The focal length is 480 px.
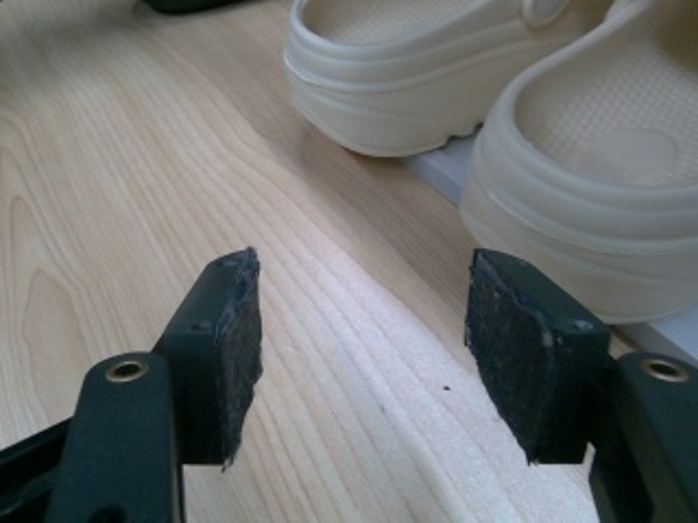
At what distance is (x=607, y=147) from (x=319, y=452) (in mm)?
142

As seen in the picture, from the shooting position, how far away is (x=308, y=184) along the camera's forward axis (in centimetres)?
22.8

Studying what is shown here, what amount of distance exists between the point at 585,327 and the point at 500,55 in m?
0.153

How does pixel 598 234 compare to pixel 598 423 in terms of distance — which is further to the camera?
pixel 598 234

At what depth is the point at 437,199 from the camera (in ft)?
0.706

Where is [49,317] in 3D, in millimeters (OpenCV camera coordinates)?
(-128, 24, 196)

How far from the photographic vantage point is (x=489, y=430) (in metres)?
0.156

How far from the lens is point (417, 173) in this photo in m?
0.222

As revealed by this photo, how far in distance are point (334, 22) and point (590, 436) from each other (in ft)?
0.640

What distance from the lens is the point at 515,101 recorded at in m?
0.151

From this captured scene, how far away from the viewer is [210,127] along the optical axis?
0.851 feet

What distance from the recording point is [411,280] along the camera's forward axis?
0.192 m

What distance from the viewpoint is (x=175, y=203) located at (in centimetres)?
22.8

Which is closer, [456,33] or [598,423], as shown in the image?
[598,423]

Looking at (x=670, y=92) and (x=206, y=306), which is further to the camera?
(x=670, y=92)

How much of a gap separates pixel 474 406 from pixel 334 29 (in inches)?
6.57

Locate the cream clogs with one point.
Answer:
[563,153]

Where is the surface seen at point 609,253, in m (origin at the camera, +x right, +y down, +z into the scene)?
(0.071, -0.002, 0.132)
